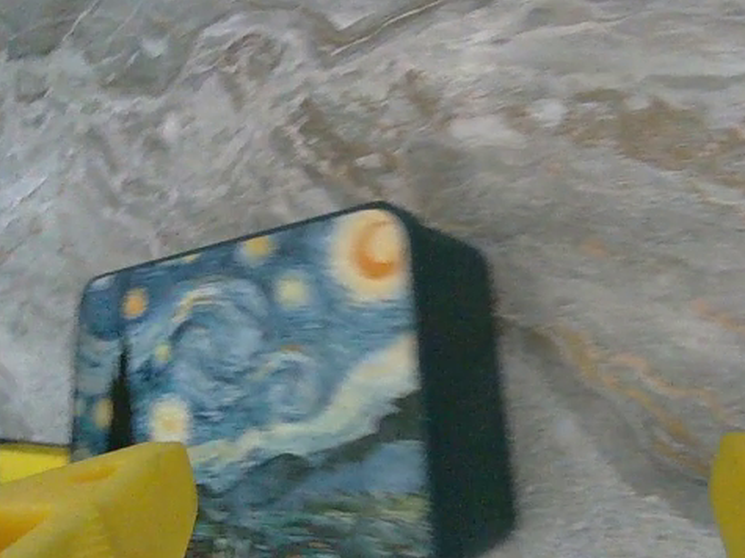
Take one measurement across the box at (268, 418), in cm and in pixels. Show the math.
Physical size ≈ 18.1 cm
Edges: (70, 440), (502, 393)
Size in pixels = √((502 − 70)² + (440 − 393)²) = 435 px
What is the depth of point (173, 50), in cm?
40.2
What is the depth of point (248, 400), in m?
0.221
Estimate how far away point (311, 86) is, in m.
0.339
